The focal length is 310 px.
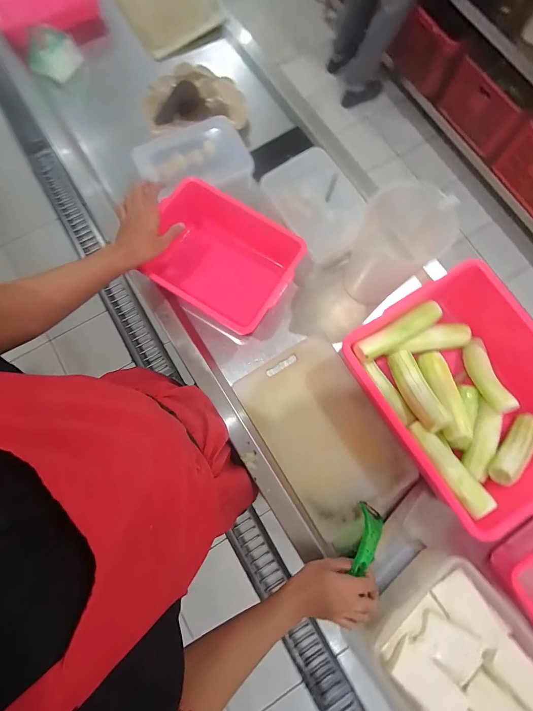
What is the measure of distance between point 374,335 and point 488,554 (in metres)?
0.450

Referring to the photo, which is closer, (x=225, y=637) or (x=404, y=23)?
(x=225, y=637)

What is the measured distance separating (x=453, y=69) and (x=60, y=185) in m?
2.148

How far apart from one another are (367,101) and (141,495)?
2386 millimetres

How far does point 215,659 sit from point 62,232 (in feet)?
6.593

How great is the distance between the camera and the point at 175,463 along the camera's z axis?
35.7cm

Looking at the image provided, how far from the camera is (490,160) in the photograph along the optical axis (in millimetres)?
1554

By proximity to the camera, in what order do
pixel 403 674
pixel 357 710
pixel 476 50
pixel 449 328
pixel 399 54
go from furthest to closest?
pixel 399 54, pixel 476 50, pixel 357 710, pixel 449 328, pixel 403 674

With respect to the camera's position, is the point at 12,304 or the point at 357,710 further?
the point at 357,710

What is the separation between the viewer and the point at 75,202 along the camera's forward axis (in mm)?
1763

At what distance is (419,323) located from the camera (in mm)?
589

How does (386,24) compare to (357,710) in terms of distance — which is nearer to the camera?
(357,710)

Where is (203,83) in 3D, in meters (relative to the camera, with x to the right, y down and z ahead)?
(-0.156, -0.677, 0.780)

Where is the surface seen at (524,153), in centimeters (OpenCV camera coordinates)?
(118.3, -92.9, 143.8)

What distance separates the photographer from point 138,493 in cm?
27.3

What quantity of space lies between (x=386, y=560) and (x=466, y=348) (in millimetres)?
442

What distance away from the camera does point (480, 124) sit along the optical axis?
152.3 cm

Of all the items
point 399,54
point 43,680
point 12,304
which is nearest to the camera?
point 43,680

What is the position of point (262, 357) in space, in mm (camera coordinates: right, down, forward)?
(-8, 4, 675)

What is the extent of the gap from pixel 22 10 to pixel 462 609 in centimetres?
188.3

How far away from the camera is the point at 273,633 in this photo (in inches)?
17.68

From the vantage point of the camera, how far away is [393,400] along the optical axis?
61.0 centimetres

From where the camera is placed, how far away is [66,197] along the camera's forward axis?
1.757 meters
